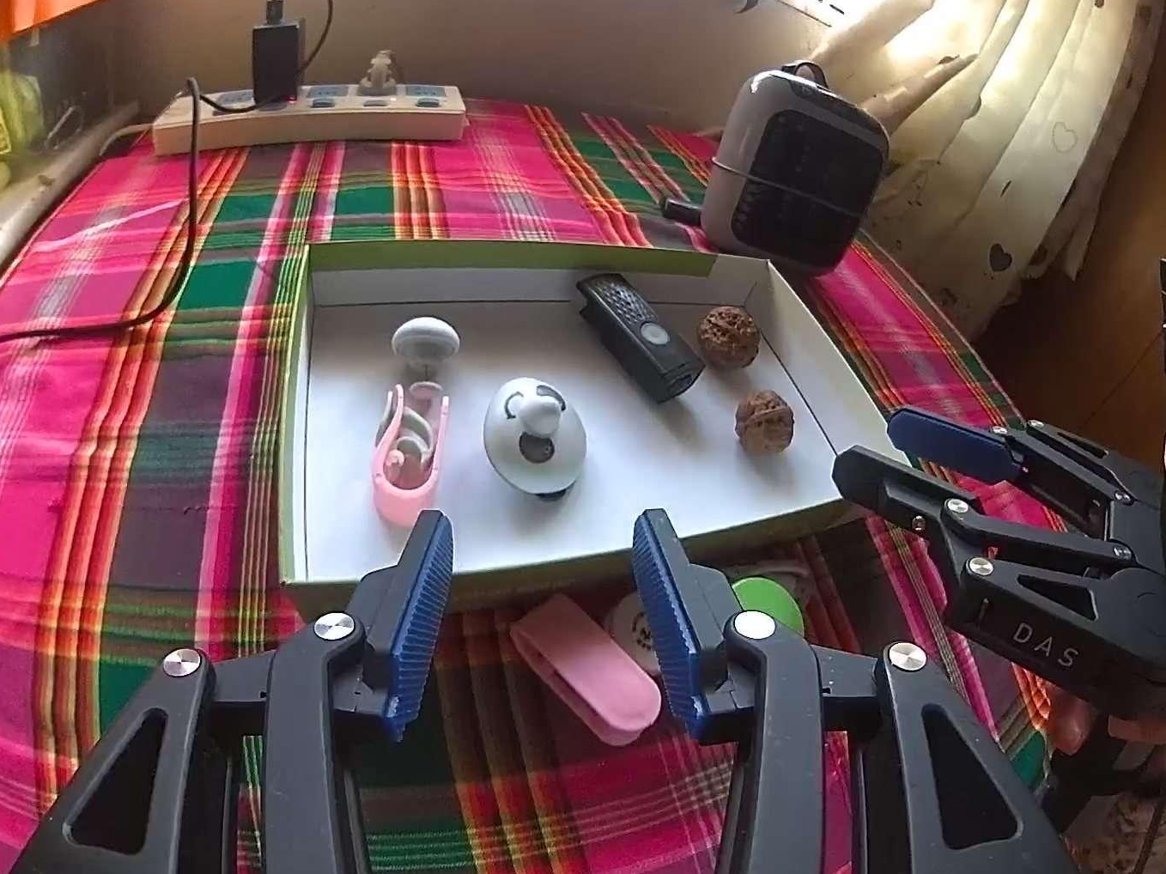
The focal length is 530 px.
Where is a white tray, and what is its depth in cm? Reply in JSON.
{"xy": [677, 455], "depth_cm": 21.1}
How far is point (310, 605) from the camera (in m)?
0.121
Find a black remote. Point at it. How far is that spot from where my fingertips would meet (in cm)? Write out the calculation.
Where the fingertips would meet: at (540, 527), depth: about 13.1 cm
Black remote: at (652, 354), depth: about 21.5 cm
Forward = object depth - fingertip depth = 21.5 - 13.1 = 8.4 cm
Right of the fingertips: about 4.6 cm
Down from the fingertips: about -5.0 cm
Straight-line distance = sqrt(forward^2 + right^2 + down^2) = sqrt(8.4^2 + 4.6^2 + (-5.0)^2) = 10.8 cm
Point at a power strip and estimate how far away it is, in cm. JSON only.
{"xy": [324, 110], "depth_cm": 33.1}
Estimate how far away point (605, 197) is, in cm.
36.2
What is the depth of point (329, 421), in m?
0.184
